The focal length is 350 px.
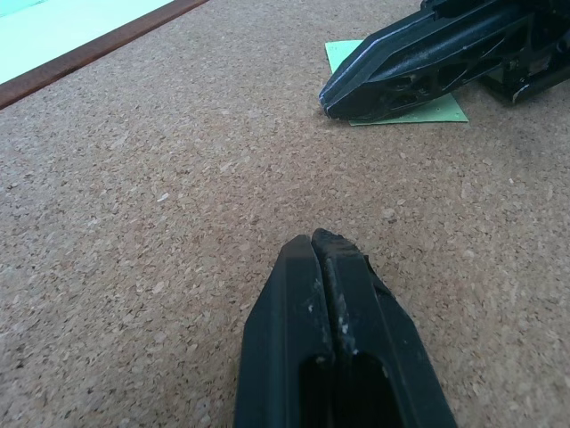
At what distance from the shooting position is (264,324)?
0.211 ft

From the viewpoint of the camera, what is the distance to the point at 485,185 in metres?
0.123

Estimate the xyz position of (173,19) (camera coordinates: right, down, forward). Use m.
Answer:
(-0.073, -0.131, 0.229)

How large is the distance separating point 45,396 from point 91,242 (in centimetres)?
4.5

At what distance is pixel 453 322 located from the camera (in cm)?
9.2

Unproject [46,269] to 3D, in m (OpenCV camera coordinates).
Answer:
(-0.073, 0.016, 0.106)

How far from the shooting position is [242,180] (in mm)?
128

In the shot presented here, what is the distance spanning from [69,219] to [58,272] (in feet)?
0.069

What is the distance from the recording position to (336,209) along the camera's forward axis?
0.118 meters

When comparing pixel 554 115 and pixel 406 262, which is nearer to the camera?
pixel 406 262

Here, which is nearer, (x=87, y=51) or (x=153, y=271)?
(x=153, y=271)

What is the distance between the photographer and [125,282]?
0.338ft

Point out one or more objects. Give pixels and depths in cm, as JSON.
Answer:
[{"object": "note", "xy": [440, 108], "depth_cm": 15.2}]

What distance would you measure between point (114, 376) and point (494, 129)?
15.8 centimetres

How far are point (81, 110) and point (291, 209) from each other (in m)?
0.116

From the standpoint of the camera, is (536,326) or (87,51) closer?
(536,326)

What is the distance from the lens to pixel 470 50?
0.124 m

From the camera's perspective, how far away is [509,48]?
0.130 metres
